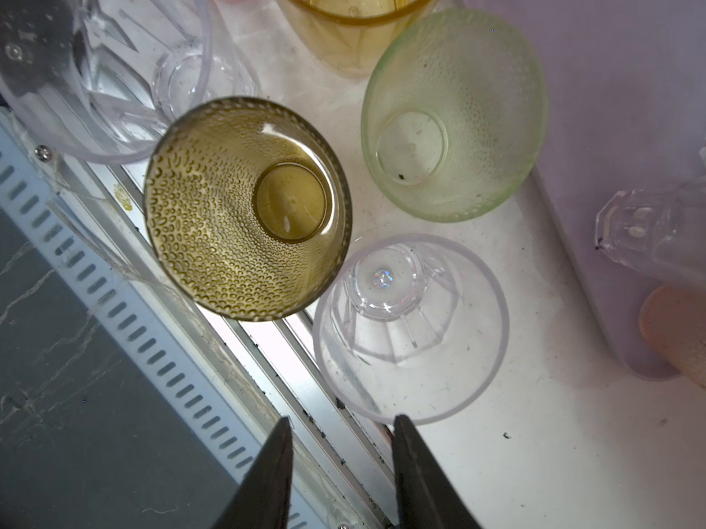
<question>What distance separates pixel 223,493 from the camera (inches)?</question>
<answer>10</answer>
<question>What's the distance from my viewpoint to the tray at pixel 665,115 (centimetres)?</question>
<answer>19</answer>
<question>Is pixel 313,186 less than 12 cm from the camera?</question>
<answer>No.</answer>
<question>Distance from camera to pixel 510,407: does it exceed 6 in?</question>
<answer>Yes.</answer>
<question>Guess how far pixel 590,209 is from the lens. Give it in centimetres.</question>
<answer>21</answer>
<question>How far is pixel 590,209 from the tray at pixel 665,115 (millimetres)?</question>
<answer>65</answer>
